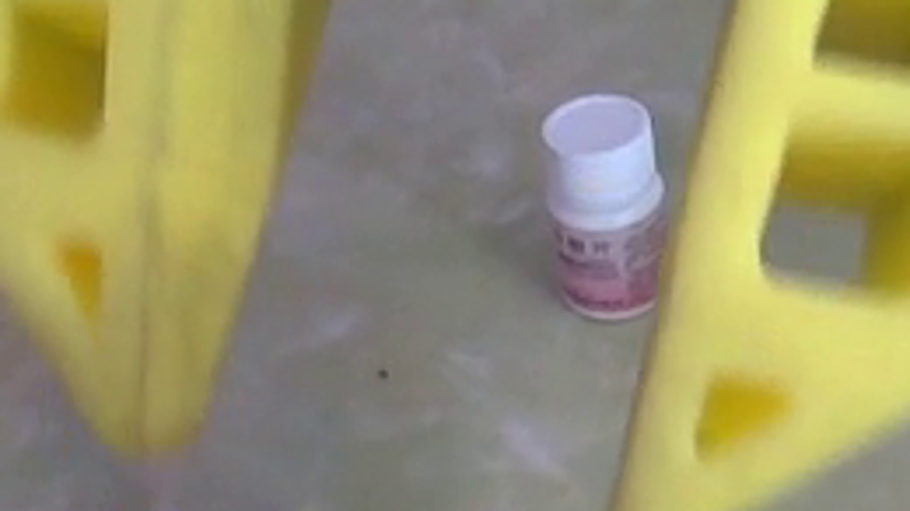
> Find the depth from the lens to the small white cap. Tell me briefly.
Somewhere near 31.8 cm.
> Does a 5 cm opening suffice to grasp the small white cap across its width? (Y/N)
Y
